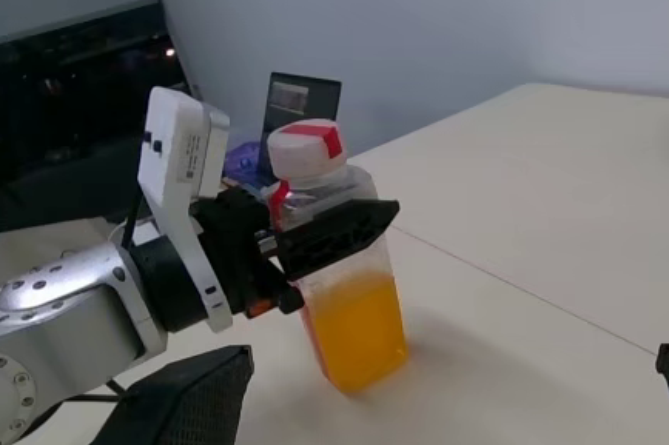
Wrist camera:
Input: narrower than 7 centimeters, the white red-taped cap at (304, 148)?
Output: yep
